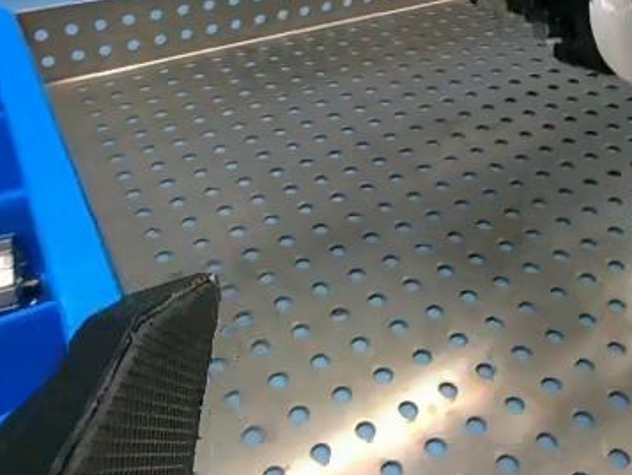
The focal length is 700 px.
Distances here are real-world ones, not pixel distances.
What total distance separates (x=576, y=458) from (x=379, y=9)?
371 millimetres

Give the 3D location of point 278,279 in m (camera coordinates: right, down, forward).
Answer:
(-0.015, 0.018, 0.309)

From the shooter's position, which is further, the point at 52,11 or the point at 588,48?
the point at 52,11

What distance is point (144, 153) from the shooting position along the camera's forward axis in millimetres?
379

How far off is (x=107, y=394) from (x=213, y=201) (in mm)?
280

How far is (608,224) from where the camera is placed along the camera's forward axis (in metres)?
0.331

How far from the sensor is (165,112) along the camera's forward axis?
0.411m

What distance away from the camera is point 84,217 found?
241mm

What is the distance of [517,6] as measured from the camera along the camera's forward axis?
0.272 metres

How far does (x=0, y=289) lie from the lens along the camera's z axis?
0.840 ft

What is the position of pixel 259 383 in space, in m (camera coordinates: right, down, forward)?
(-0.020, 0.054, 0.269)

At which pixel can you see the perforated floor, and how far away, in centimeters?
(399, 295), 30.0 centimeters

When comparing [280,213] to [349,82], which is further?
[349,82]

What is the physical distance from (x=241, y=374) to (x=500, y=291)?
0.113 metres

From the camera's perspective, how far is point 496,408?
25.6cm

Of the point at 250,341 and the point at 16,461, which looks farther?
the point at 250,341

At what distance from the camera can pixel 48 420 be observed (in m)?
0.071
